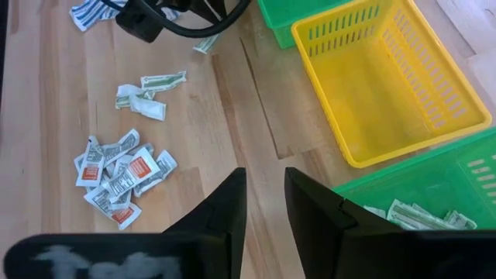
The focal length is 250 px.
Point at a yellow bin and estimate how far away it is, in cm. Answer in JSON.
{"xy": [395, 77], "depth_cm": 26.8}
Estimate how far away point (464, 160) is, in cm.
22.8
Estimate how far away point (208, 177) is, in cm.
27.8
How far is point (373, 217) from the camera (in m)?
0.07
